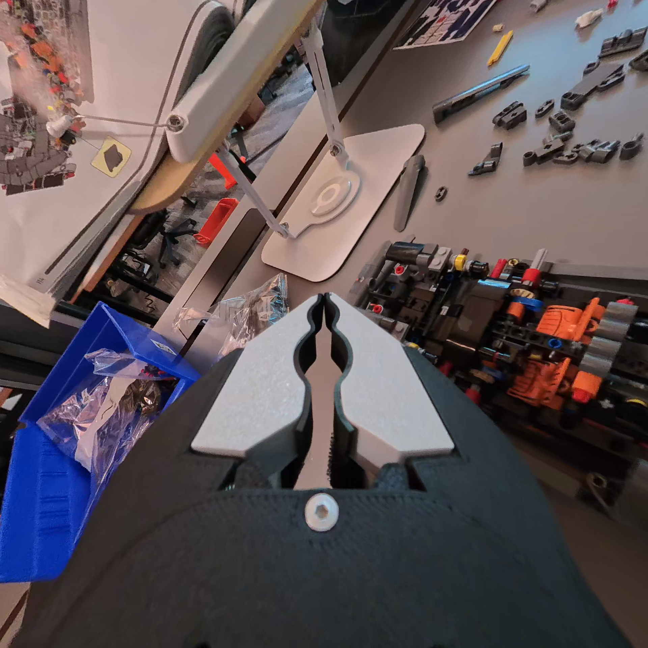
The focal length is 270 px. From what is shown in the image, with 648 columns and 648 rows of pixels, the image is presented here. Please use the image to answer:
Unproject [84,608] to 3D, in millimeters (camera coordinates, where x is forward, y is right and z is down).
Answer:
(39, -34, 41)

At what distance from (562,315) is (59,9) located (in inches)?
14.80

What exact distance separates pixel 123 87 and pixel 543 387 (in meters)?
0.326

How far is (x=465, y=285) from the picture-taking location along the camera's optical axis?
168 mm

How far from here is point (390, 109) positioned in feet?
1.240

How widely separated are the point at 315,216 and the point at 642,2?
32.8cm

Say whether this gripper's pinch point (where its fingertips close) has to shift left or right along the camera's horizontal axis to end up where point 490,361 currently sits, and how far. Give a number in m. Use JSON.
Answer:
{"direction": "right", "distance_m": 0.088}

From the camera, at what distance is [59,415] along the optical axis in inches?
15.75

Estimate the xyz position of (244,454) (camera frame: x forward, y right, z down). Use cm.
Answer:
(6.2, -1.8, 3.0)

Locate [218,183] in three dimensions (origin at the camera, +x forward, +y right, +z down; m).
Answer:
(3.435, -1.328, -1.776)

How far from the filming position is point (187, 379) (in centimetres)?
28.0

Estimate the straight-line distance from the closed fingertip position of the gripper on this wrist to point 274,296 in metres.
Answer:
0.178

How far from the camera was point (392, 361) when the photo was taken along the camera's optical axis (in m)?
0.089

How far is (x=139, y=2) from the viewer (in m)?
0.180

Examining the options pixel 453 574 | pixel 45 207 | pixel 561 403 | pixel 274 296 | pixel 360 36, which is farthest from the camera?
pixel 360 36

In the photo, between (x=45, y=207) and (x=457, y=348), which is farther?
(x=45, y=207)

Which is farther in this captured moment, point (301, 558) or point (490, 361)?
point (490, 361)

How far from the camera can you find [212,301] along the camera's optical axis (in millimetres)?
441

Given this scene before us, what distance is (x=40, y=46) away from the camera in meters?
0.190

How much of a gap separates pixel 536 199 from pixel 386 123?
0.254 meters

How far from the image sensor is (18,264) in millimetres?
187

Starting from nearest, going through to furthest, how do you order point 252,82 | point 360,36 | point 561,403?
point 561,403 → point 252,82 → point 360,36

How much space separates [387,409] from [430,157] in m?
0.310

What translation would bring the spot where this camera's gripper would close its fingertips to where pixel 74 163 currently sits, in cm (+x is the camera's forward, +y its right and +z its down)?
(4.8, -18.3, -10.3)

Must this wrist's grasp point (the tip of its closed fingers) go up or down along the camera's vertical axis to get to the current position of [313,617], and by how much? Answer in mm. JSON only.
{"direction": "down", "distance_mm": 57}

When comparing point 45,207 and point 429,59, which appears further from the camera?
point 429,59

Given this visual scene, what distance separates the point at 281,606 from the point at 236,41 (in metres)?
0.294
